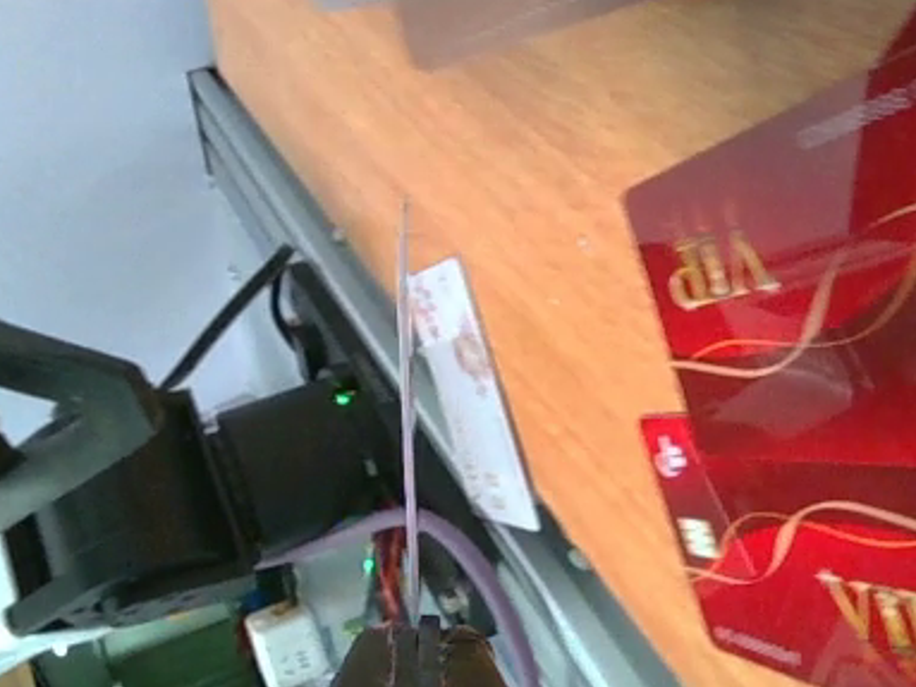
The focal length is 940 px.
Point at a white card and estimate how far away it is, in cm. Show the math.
Pixel: (453, 345)
Edges: (428, 268), (512, 525)
Span in pixels = √((512 - 428)² + (525 - 268)²) = 270 px
Real span ≈ 8.6 cm
Distance = focal length × real span / span in pixels = 940 × 8.6 / 270 = 29.9 cm
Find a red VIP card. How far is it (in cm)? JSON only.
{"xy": [866, 305], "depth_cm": 13.4}
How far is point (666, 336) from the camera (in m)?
0.18
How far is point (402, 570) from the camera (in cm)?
37.6
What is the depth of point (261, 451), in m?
0.37
